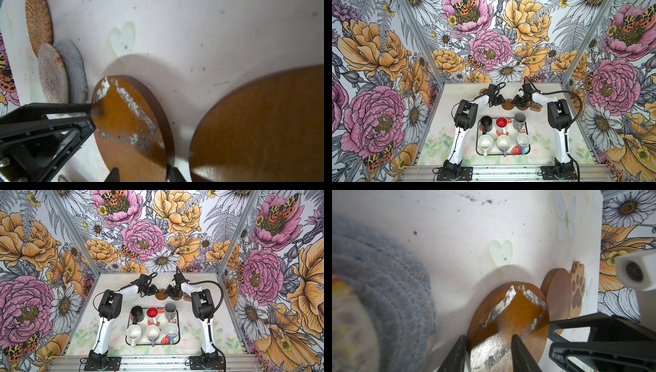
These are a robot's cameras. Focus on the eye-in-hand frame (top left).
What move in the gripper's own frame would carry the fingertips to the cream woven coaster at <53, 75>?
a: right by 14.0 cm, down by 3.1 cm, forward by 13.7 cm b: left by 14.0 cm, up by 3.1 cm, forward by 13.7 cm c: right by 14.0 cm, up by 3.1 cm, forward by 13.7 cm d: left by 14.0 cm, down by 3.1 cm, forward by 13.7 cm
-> b: left by 14.0 cm, up by 3.1 cm, forward by 13.7 cm
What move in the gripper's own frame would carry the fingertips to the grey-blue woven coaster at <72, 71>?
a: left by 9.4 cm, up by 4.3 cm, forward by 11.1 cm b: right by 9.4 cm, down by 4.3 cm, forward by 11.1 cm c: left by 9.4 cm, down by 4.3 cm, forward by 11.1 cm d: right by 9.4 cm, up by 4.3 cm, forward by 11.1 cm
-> a: left by 9.4 cm, up by 4.3 cm, forward by 11.1 cm
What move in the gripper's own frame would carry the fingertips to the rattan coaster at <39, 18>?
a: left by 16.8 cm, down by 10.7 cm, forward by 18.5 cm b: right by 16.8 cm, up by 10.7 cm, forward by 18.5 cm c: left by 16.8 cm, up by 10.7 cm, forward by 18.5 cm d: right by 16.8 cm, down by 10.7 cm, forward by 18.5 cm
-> c: left by 16.8 cm, up by 10.7 cm, forward by 18.5 cm
